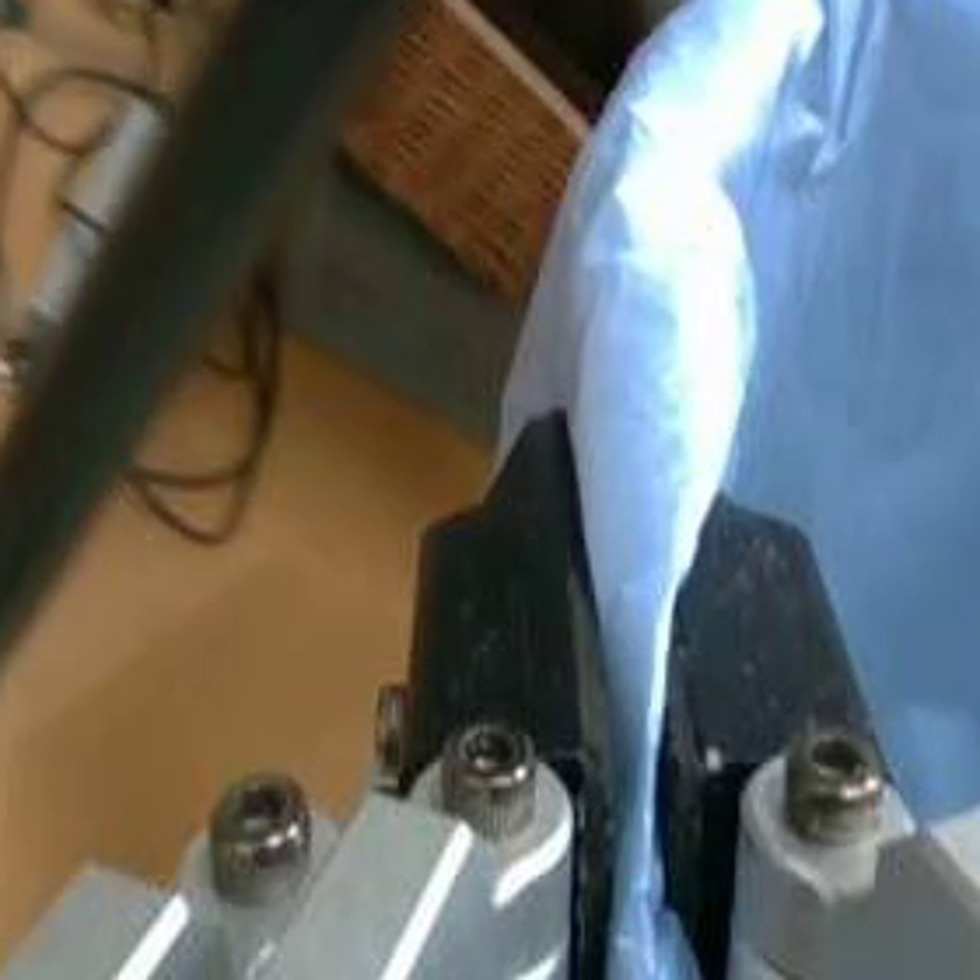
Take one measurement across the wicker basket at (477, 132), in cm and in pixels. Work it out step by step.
Physical size ≈ 17.2 cm
Opposite edges: (408, 208), (533, 71)
Size in the image = √((533 − 408)² + (208 − 71)²) = 185 px
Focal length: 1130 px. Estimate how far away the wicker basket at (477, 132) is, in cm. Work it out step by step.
Depth = focal length × physical size / size in the image = 1130 × 17.2 / 185 = 105.1 cm
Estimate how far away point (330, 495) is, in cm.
109.8
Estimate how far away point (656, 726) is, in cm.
9.9
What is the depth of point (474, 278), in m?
1.207
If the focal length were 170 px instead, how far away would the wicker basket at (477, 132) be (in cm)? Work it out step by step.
Depth = focal length × physical size / size in the image = 170 × 17.2 / 185 = 15.8 cm
